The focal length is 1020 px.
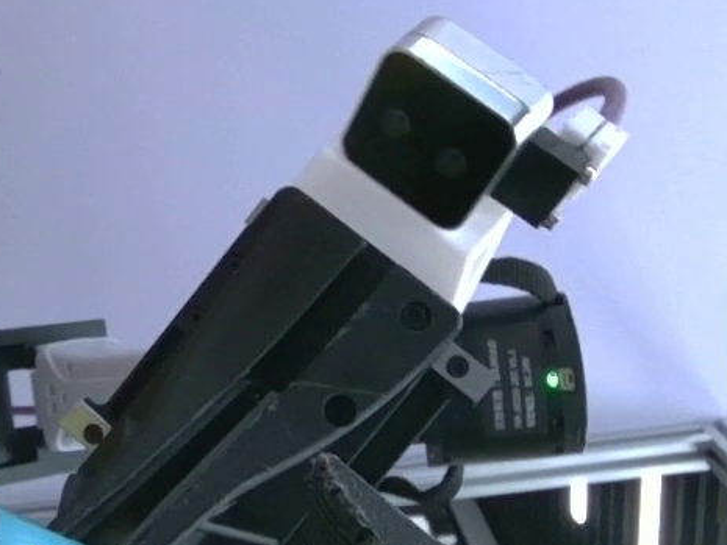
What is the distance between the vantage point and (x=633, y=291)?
863 mm

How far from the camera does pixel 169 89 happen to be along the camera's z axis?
29.07 inches

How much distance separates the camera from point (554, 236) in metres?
0.833

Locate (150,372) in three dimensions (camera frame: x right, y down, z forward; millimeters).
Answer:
(-61, 28, 282)

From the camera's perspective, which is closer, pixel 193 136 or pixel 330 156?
pixel 330 156

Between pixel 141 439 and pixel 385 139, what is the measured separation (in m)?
0.105

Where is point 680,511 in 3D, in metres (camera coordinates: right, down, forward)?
(1.124, 0.879, 3.943)

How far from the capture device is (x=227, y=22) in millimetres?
731

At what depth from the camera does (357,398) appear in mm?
249

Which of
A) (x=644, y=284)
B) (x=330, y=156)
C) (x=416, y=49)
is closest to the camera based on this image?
(x=416, y=49)

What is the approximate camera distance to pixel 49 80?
71.8 centimetres

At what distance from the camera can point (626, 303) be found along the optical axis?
0.865m

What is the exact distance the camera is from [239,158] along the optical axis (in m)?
0.764

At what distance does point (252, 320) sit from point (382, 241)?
0.138 ft

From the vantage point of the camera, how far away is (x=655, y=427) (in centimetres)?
91.0

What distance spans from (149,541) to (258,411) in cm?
4.3

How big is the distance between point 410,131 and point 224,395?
0.280ft

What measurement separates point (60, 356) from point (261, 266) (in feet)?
1.078

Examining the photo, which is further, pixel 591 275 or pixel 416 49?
pixel 591 275

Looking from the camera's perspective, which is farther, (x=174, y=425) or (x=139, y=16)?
(x=139, y=16)

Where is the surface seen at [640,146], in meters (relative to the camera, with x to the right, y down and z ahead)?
(0.199, -0.093, 0.823)

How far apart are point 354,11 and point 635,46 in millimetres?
206

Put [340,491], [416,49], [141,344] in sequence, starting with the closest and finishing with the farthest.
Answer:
[340,491]
[416,49]
[141,344]
